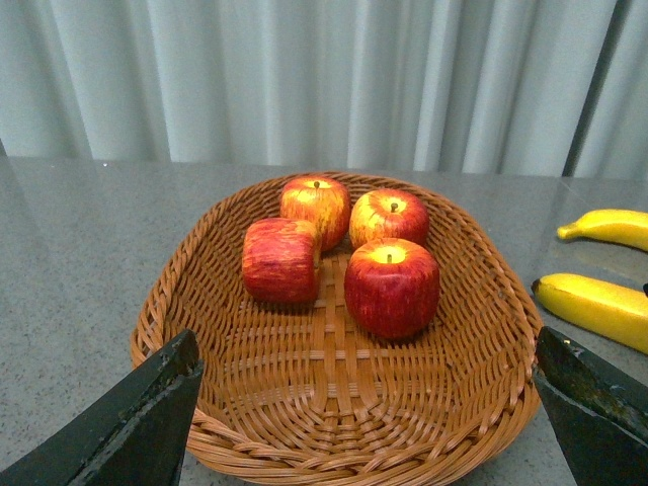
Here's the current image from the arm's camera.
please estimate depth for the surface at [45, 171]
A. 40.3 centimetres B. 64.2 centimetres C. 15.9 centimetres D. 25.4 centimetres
B. 64.2 centimetres
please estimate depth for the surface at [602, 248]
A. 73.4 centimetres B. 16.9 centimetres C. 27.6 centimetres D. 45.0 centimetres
D. 45.0 centimetres
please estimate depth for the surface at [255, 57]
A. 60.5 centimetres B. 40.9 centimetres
A. 60.5 centimetres
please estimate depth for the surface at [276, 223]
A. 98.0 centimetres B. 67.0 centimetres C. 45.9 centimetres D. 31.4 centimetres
D. 31.4 centimetres
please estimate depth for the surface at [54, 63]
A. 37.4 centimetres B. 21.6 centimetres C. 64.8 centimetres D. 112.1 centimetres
C. 64.8 centimetres
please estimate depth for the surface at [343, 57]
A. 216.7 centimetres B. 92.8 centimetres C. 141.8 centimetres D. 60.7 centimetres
D. 60.7 centimetres
